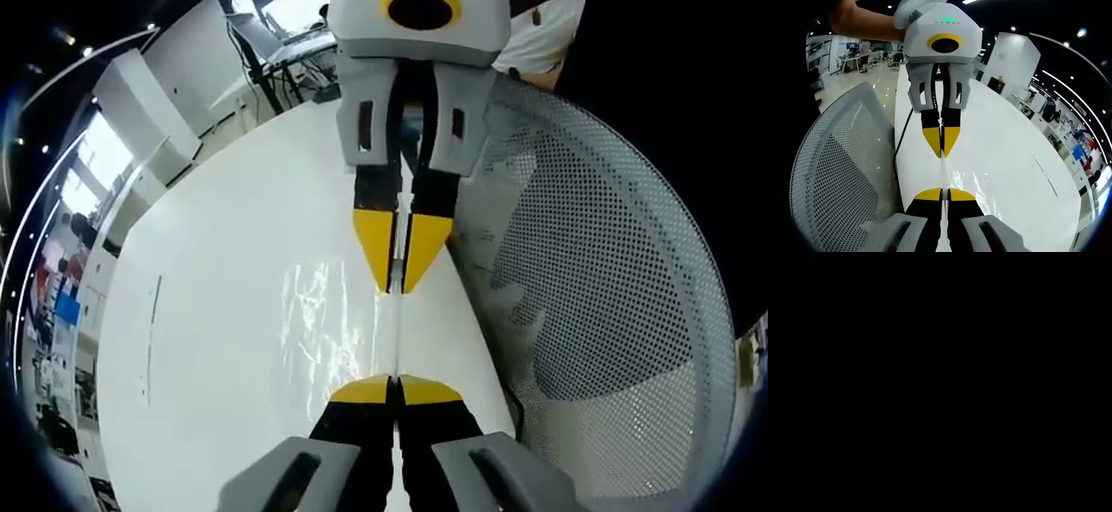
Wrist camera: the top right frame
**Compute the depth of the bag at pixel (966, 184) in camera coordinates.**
0.246 metres

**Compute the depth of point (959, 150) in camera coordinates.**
0.326 metres

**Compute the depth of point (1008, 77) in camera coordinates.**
2.038 metres

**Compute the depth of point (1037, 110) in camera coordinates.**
1.582 metres

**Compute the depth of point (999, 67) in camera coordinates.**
2.043 metres

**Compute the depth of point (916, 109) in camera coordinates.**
0.140 metres

